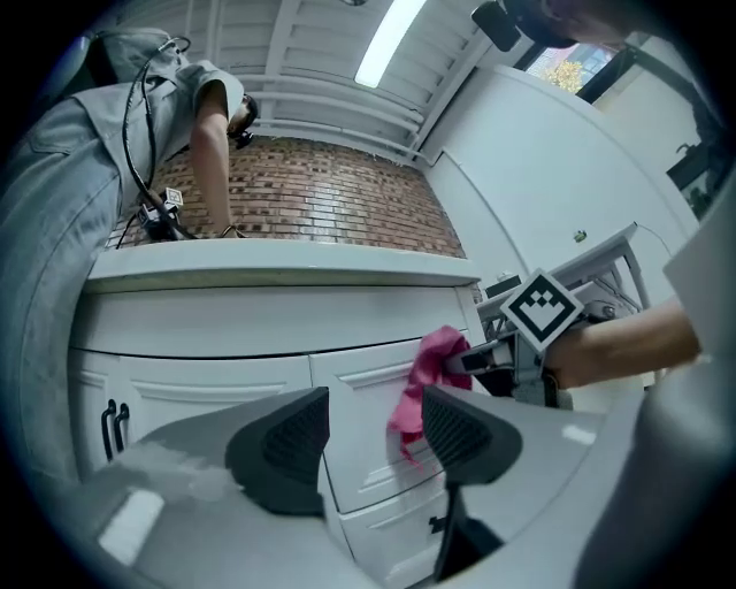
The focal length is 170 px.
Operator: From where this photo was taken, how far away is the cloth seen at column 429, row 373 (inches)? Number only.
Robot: 9.0
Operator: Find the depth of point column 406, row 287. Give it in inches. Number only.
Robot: 11.9
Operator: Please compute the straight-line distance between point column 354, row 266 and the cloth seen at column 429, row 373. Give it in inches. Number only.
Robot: 7.2
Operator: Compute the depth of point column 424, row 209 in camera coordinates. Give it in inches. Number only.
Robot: 52.3
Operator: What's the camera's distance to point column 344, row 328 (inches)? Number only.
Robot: 9.3
